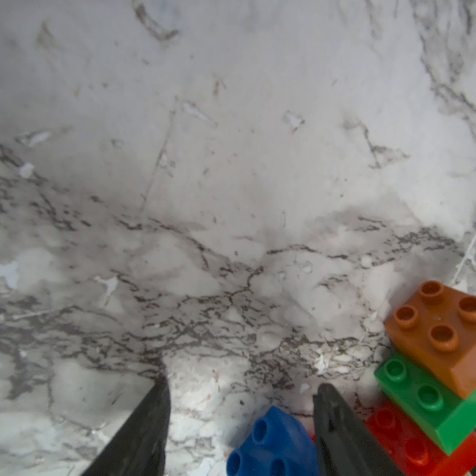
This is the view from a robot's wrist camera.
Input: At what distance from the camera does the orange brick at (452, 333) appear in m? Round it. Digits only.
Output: 0.10
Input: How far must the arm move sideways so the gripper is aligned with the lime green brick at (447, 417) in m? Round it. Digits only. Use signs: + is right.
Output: +0.08
